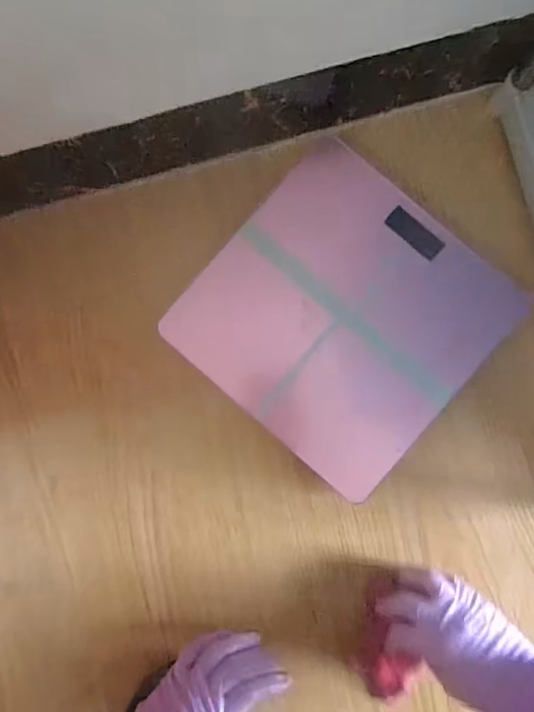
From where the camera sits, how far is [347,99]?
47.6 centimetres

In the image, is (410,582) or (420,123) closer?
(410,582)

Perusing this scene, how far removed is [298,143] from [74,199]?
0.230 metres

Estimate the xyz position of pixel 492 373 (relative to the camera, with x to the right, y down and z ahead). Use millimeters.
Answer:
(222, 17, 498)

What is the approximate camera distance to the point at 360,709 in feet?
1.542

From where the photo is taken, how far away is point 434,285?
0.482 meters

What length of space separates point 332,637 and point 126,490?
243 millimetres

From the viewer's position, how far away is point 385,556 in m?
0.482

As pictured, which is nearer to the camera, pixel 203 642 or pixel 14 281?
pixel 203 642

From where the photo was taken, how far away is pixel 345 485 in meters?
0.468

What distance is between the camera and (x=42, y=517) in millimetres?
475

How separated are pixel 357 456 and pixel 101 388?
253mm

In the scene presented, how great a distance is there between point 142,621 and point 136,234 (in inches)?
14.65

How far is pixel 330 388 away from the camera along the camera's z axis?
0.478 meters

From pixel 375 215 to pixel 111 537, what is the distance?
40.0cm

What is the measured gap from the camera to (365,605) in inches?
18.80

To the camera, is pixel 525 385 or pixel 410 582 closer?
pixel 410 582

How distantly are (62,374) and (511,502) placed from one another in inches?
17.88

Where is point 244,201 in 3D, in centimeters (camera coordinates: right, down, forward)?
(-2.3, -15.6, 50.5)

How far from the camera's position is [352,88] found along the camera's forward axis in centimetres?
46.9

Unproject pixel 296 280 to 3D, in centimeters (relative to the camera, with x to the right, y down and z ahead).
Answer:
(2.9, -7.3, 48.5)
